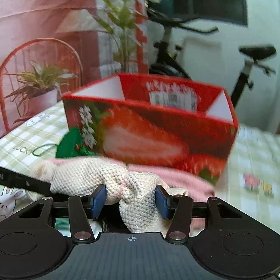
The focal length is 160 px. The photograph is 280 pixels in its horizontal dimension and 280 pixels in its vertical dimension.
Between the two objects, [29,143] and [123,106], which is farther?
[29,143]

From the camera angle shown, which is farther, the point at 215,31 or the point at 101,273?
the point at 215,31

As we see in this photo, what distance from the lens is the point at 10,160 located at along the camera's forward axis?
30.7 centimetres

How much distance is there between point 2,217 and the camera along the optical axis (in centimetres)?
17.9

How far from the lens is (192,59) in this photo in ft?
3.816

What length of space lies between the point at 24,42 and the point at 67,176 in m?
0.635

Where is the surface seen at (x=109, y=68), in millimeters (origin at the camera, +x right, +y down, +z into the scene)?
(-164, -402, 823)

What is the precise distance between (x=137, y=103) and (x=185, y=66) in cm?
122.6

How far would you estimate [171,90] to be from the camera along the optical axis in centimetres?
41.1

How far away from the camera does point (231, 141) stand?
0.190 metres

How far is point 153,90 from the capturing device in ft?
1.419

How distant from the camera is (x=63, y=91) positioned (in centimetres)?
67.2

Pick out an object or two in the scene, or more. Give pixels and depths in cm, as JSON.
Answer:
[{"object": "red chair", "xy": [36, 81], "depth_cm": 54.7}, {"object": "exercise bike", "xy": [252, 62], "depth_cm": 67.5}]

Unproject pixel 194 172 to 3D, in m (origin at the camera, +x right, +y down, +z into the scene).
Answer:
(0.088, 0.051, 0.242)

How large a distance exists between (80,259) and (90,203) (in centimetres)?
5.1

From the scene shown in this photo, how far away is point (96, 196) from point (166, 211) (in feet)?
0.153

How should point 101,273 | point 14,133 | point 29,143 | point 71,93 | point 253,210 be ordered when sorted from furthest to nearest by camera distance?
point 14,133, point 29,143, point 71,93, point 253,210, point 101,273

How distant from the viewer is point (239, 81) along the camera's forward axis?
78.0cm
